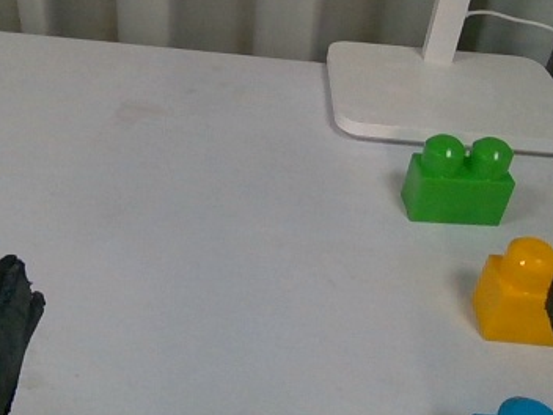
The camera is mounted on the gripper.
Looking through the camera, the spot at pixel [412, 123] is about 50.9 centimetres away.
From the lens, the spot at pixel [244, 164] is about 47.6 centimetres away.
The spot at pixel [316, 106] appears at a camera distance of 55.9 centimetres.
By my estimate, the spot at pixel [170, 247] is 39.5 centimetres from the camera.
Along the camera's viewing axis, the spot at pixel [109, 351] is 32.7 centimetres out.
The estimated depth of the spot at pixel [153, 200] from the camera is 43.1 centimetres.
In camera coordinates, the spot at pixel [84, 301] has a depth of 35.2 centimetres.
The spot at pixel [84, 301] and the spot at pixel [316, 106] are 29.0 centimetres apart.
